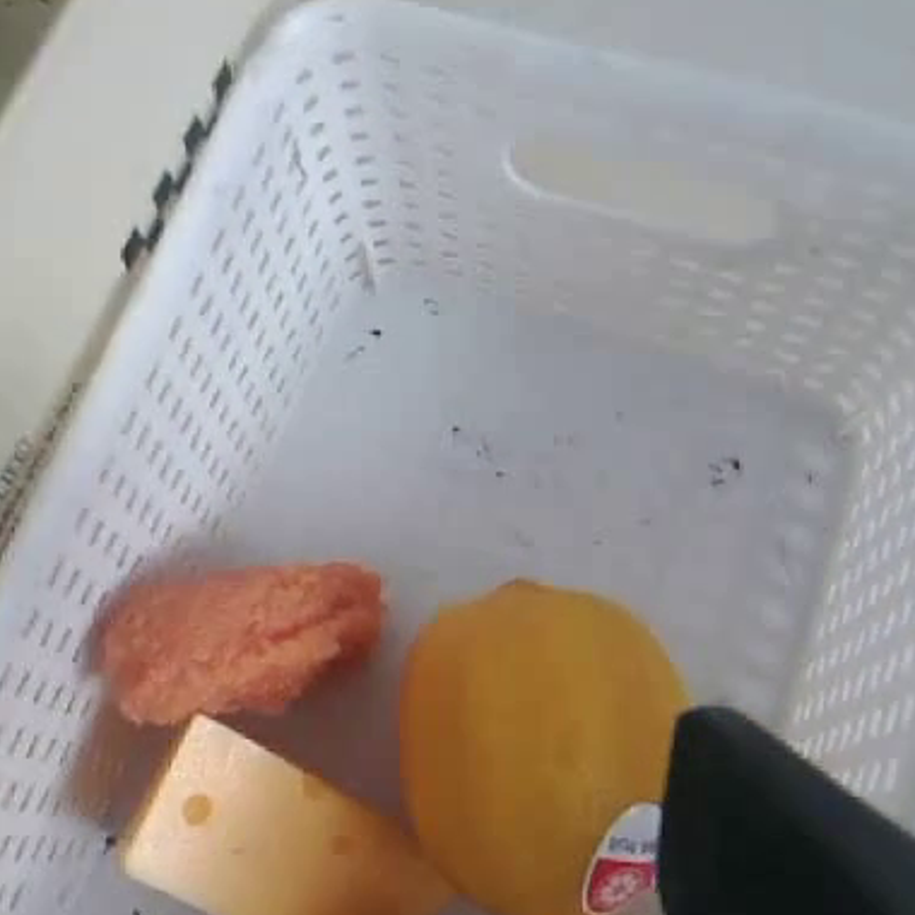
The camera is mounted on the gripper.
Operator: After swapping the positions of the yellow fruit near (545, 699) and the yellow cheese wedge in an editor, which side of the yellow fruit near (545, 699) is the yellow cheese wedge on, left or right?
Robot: right
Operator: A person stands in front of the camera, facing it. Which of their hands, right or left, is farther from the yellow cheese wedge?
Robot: left
